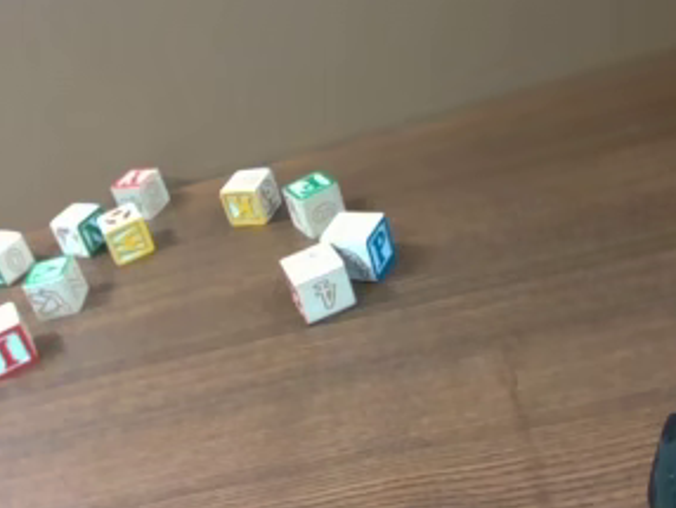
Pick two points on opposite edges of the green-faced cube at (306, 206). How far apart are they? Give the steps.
True span ~ 4.1 cm
Opposite edges: (292, 221), (334, 179)
Span in pixels = sqrt((334 - 292)**2 + (221 - 179)**2) = 59 px
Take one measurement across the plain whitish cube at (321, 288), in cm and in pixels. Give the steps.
True span ~ 3.9 cm
Opposite edges: (306, 249), (332, 315)
Span in pixels = sqrt((332 - 306)**2 + (315 - 249)**2) = 71 px
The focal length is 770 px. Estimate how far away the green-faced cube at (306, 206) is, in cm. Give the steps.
Distance = focal length * true span / span in pixels = 770 * 4.1 / 59 = 53.5 cm
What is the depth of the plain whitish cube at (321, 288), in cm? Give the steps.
Distance = focal length * true span / span in pixels = 770 * 3.9 / 71 = 42.3 cm
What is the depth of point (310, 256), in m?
0.433
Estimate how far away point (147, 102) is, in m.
0.621
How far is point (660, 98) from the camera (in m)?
0.542
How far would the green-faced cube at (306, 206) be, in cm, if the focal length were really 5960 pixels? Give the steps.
Distance = focal length * true span / span in pixels = 5960 * 4.1 / 59 = 414.2 cm
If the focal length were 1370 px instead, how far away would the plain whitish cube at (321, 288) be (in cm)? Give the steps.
Distance = focal length * true span / span in pixels = 1370 * 3.9 / 71 = 75.3 cm
